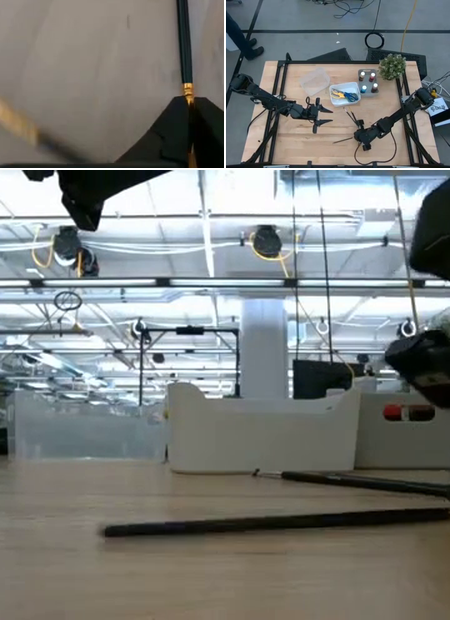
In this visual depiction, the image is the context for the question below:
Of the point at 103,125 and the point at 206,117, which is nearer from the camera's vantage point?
the point at 206,117

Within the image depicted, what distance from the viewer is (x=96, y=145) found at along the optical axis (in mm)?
107

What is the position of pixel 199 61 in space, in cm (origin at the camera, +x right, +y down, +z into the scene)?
(3.6, -0.9, 10.6)

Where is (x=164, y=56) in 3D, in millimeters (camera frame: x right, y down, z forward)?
(22, -11, 109)

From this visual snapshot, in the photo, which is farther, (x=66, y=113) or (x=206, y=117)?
(x=66, y=113)

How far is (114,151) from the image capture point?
0.345ft

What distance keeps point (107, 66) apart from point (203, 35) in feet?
0.139

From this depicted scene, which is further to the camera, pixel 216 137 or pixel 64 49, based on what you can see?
pixel 64 49

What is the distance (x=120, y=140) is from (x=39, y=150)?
1.20 inches

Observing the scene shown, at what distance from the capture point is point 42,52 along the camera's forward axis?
11.8 centimetres

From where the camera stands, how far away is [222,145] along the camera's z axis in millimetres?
63

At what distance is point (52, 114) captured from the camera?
0.367 feet

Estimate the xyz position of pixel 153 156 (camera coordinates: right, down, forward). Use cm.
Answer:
(1.0, 1.6, 6.1)

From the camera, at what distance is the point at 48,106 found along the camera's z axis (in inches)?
4.44

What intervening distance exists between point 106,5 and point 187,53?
41mm

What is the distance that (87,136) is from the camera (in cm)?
10.8

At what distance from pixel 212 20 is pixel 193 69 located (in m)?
0.024

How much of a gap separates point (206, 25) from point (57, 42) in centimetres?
6.3

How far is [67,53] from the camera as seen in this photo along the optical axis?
0.116m

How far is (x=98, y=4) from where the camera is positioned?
0.389ft

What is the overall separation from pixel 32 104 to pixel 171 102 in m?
0.055
